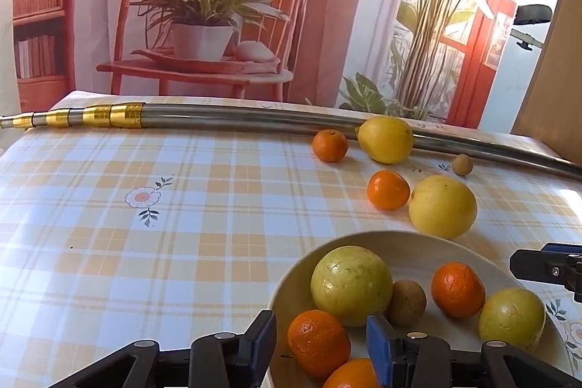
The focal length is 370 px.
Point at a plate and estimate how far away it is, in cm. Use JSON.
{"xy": [414, 256], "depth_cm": 26.5}
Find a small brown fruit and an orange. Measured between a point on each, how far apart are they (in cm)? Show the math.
Small brown fruit: at (405, 309), depth ≈ 21.2 cm
Orange: at (319, 342), depth ≈ 17.0 cm
Offset in the image plane ≈ 5.2 cm
Depth offset = 21.2 - 17.0 = 4.2 cm
Total distance = √(offset in the image plane² + depth offset²) = √(5.2² + 4.2²) = 6.7 cm
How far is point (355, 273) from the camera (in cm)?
20.2
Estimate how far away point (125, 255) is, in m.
0.233
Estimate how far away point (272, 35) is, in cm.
71.5
